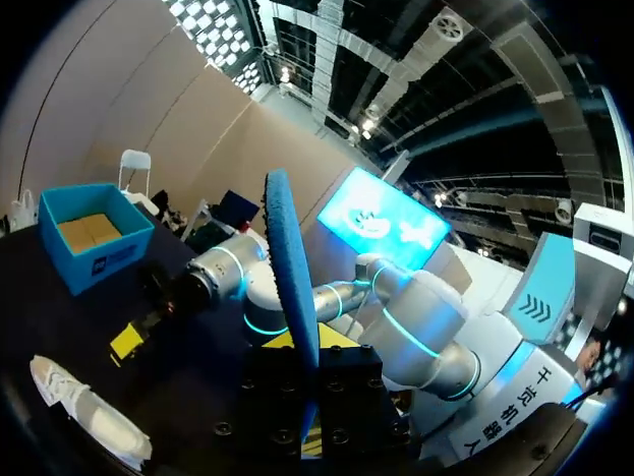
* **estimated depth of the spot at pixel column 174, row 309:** 0.241 m
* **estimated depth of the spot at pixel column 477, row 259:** 2.521 m
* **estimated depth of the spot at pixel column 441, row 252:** 2.031 m
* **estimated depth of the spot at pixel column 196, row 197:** 2.335 m
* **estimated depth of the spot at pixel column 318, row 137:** 2.162 m
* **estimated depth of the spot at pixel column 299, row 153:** 2.192 m
